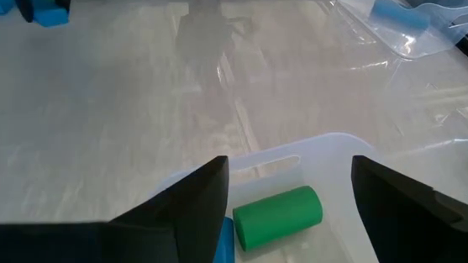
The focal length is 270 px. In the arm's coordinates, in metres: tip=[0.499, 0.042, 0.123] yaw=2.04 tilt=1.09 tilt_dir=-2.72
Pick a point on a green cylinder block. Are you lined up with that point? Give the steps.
Green cylinder block: pixel (276, 216)
Going straight down, the gripper lands at: (260, 260)
Gap right in the image ≈ 0.008 m
Gap up in the image ≈ 0.020 m
Image right, in the arm's axes = (cos(yaw), sin(yaw)) = (cos(2.04), sin(2.04)) = (-0.452, 0.892)
Image up, in the arm's axes = (-sin(yaw), cos(yaw)) = (-0.892, -0.452)
Move = gap right × image right + gap up × image up = 0.008 × (-0.452, 0.892) + 0.020 × (-0.892, -0.452) = (-0.021, -0.002) m
Goal = tip + move = (0.499, 0.042) + (-0.021, -0.002) = (0.478, 0.040) m
Distance to move = √((-0.021)² + (-0.002)²) = 0.021 m
Lined up (within 0.02 m)? 0.021 ≥ 0.02, so no
